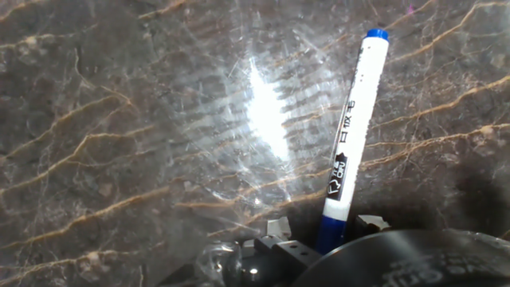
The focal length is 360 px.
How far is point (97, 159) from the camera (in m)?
0.231
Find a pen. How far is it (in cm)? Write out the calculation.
Position in the image: (358, 108)
Edge pixels: (337, 138), (364, 144)
Size in the image = √((364 - 337)² + (144 - 138)²) = 28 px
Actual size ≈ 1.6 cm
Depth = focal length · actual size / size in the image = 360 · 1.6 / 28 = 20.6 cm
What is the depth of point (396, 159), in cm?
22.0
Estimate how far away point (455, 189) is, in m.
0.217
